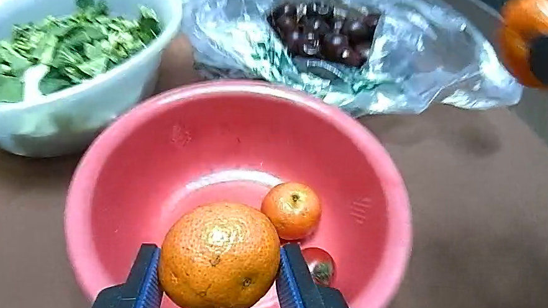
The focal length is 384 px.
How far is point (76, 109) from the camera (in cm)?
24.9
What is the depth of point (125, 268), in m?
0.203
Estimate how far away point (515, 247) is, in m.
0.243
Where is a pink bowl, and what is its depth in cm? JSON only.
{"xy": [119, 158], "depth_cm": 24.0}
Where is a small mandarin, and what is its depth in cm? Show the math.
Position in the image: (291, 211)
Endpoints: (276, 185), (311, 234)
Size in pixels = sqrt((311 - 276)**2 + (234 - 185)**2) = 60 px
True size ~ 4.0 cm
Depth = focal length * true size / size in pixels = 384 * 4.0 / 60 = 25.6 cm
